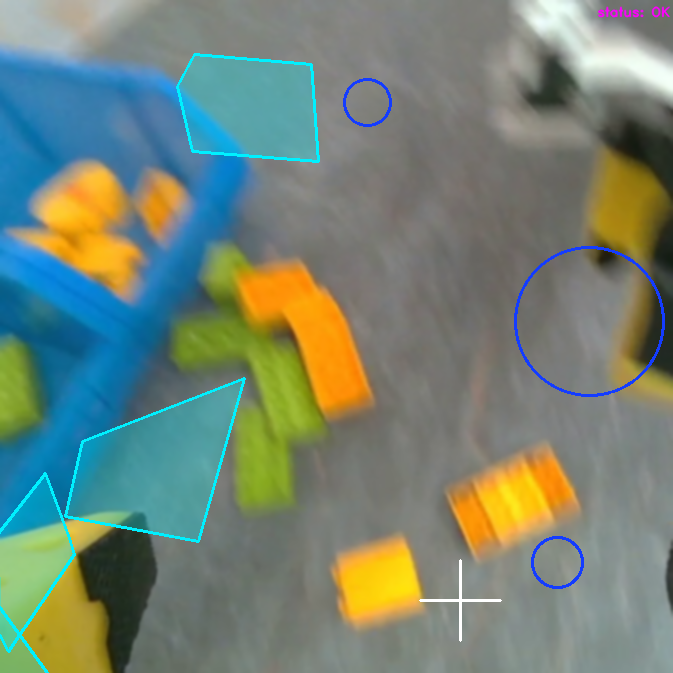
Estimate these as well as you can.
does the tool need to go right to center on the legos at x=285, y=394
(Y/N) N
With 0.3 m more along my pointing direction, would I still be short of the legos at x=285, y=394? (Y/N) N
